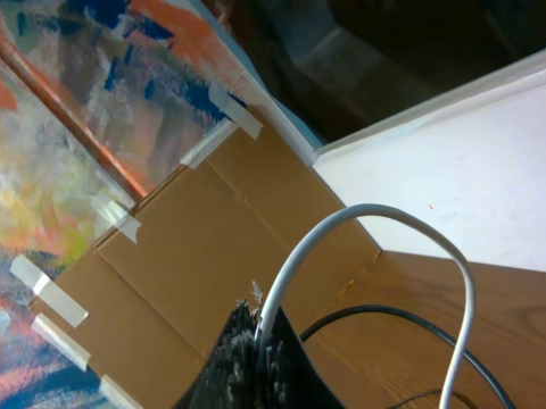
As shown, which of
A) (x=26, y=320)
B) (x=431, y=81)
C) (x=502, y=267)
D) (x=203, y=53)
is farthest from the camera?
(x=203, y=53)

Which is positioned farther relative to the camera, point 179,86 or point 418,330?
point 179,86

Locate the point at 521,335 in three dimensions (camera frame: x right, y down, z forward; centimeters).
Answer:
(40.9, 21.7, 63.2)

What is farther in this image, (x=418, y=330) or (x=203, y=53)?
(x=203, y=53)

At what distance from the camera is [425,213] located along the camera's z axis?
85.9cm

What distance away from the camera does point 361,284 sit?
110.5 centimetres

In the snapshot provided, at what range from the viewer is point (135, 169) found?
0.992 metres

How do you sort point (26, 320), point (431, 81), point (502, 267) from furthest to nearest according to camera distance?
point (26, 320)
point (502, 267)
point (431, 81)

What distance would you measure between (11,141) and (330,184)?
0.882 m

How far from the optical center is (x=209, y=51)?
106.0 cm

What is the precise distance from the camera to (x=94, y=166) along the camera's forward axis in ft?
3.154

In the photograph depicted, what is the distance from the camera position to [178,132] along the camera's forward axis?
40.47 inches

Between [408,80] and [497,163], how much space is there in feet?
0.704

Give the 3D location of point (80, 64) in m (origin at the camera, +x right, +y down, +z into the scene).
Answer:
(-0.524, -0.382, 0.962)

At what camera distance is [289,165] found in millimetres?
1106

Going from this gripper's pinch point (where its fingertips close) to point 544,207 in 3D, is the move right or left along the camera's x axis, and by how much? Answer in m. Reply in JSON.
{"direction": "right", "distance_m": 0.427}

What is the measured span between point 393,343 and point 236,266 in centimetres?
44.9

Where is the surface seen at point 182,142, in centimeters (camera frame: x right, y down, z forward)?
(-25.7, -17.6, 103.0)

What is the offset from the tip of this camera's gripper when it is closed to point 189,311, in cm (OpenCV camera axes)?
(-22.5, 26.2, 91.1)

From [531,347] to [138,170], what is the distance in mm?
927

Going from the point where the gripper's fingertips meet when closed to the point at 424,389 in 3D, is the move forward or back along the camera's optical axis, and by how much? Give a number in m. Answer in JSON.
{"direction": "forward", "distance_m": 0.581}

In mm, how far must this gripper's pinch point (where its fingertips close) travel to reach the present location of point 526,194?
655

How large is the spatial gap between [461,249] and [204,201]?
65.0 cm

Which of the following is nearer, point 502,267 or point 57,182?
point 502,267

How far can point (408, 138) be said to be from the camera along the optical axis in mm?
720

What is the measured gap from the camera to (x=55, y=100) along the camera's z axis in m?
0.940

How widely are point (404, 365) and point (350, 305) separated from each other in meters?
0.309
